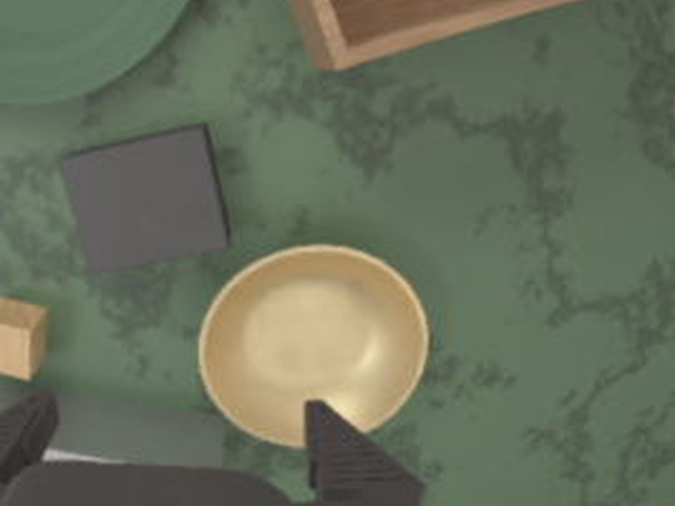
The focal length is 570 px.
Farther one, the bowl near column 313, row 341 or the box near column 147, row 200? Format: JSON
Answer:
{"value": "bowl"}
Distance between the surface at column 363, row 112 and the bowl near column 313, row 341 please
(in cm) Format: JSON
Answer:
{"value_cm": 13.4}
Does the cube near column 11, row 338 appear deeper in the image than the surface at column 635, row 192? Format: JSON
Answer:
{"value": false}
